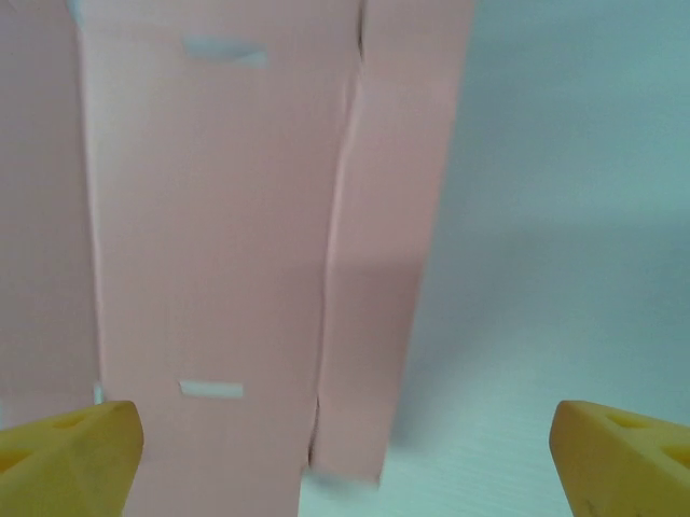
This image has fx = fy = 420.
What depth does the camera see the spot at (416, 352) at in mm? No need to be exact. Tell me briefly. Depth: 265 mm.
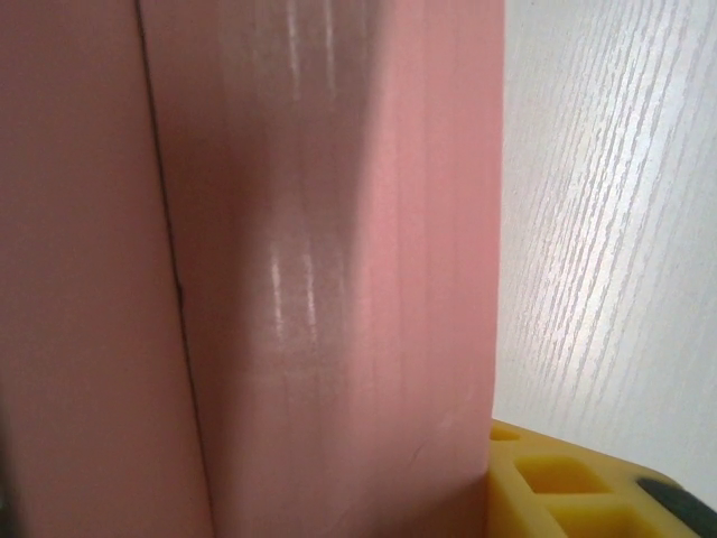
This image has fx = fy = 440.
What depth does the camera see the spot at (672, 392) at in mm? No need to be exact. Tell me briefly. Depth: 160 mm.
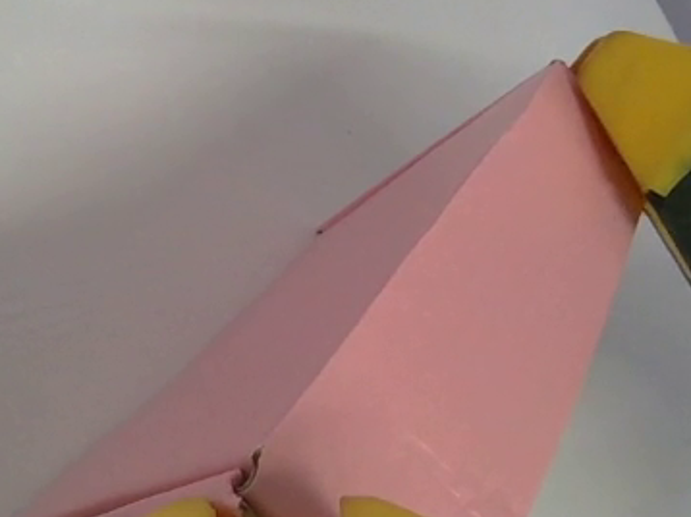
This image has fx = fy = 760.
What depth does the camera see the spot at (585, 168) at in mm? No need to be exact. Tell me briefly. Depth: 167 mm.
